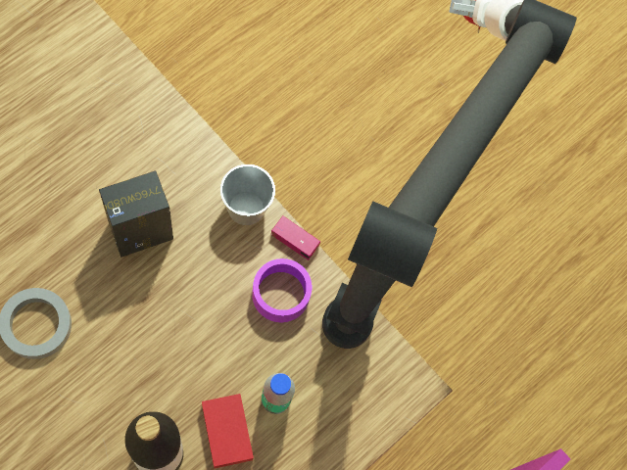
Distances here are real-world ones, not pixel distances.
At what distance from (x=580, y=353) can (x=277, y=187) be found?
2.780 ft

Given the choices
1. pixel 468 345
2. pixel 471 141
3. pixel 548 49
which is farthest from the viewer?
pixel 468 345

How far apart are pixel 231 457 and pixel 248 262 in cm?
32.2

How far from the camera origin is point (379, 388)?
5.851ft

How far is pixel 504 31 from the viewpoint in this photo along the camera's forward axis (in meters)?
1.433

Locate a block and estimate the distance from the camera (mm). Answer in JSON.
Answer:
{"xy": [227, 431], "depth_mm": 1711}

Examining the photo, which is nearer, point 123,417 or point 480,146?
point 480,146

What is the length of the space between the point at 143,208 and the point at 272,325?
296mm

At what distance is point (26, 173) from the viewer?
1844mm

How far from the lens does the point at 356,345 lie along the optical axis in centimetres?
177.8

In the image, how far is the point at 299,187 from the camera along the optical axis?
9.132 ft

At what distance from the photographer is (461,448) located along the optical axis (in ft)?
8.588

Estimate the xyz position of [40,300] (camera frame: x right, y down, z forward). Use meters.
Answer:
(-0.433, 0.103, 1.767)

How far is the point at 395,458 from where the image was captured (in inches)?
102.28

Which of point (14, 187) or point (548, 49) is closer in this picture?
point (548, 49)

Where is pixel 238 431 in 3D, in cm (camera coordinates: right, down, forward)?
(-11.5, 30.2, 171.2)

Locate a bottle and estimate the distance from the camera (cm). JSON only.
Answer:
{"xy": [154, 442], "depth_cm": 147.5}

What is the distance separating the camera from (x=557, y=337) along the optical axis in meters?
2.720

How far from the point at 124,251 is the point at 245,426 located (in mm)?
343
